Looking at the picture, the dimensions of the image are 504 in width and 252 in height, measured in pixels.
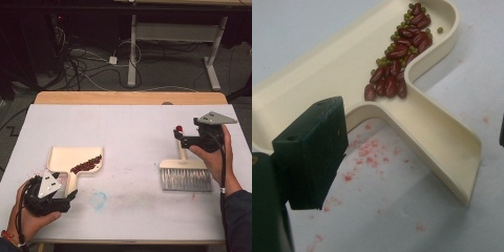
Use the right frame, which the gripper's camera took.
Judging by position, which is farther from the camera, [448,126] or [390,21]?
[390,21]

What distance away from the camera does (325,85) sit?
0.188 meters

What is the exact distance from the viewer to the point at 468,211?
0.112 metres

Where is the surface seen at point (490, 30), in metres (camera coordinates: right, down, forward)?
(0.088, -0.075, 0.167)

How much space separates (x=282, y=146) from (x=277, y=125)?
4.62 inches

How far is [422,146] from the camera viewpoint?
125mm

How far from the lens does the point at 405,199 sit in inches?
4.95

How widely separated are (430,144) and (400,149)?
19 mm

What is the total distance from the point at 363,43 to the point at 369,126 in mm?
84

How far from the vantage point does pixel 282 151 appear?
0.074m

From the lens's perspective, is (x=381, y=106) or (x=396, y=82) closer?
(x=381, y=106)

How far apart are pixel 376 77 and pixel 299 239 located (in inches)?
4.45

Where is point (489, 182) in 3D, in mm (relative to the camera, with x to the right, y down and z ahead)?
(61, 31, 116)

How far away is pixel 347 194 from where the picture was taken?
0.138 m

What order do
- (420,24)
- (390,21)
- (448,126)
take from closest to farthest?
(448,126) < (420,24) < (390,21)

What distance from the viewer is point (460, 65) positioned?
15.9 cm

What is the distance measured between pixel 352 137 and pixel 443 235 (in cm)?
8.3

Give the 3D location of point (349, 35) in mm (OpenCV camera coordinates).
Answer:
(-25, -83, 212)

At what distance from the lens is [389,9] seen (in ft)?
0.703

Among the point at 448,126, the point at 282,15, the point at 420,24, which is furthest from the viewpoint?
the point at 282,15

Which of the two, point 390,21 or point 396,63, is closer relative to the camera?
point 396,63

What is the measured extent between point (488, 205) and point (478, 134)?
4.2 cm

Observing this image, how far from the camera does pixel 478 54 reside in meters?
0.159
